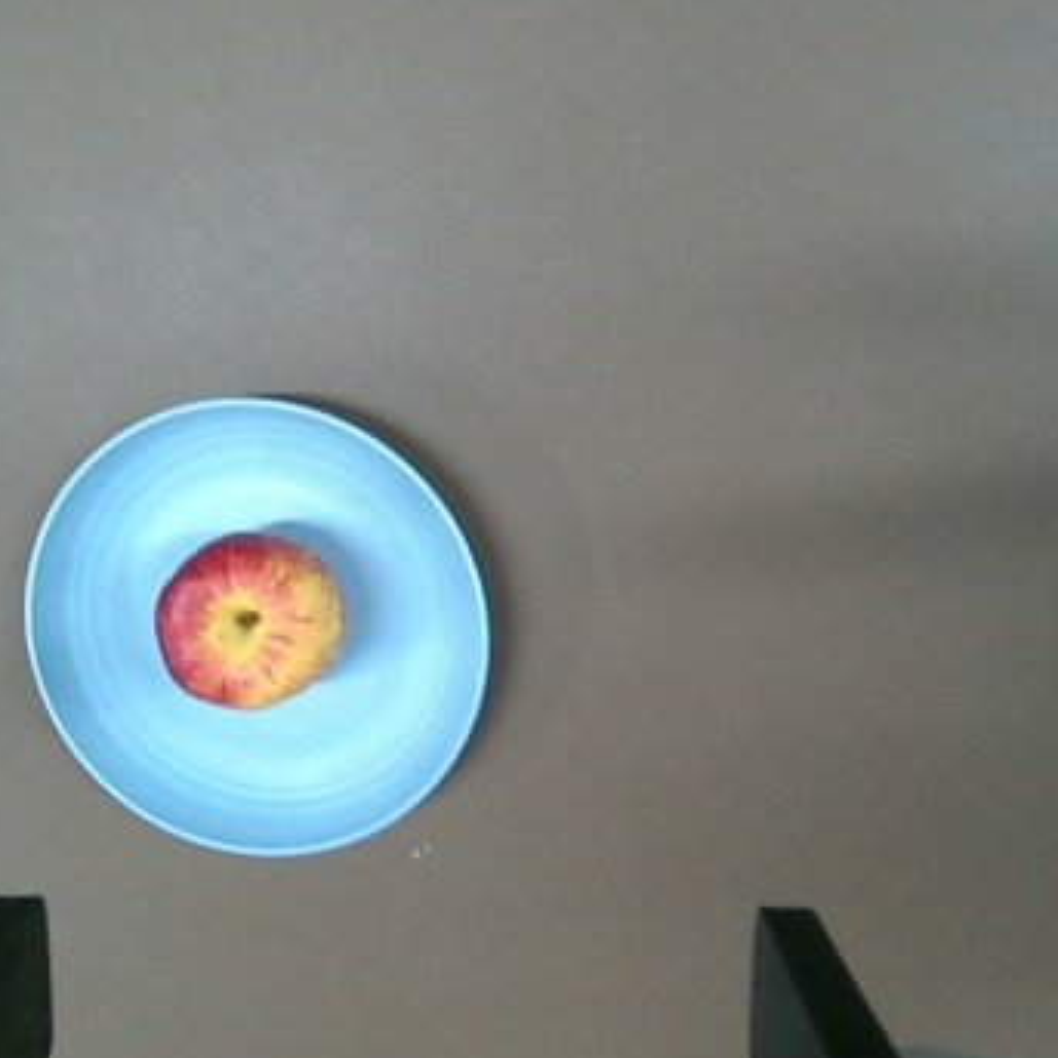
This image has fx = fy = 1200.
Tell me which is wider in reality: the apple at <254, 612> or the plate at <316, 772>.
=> the plate
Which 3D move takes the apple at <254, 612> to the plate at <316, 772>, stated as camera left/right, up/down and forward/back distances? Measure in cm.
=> right by 1.6 cm; down by 7.5 cm; forward by 5.7 cm
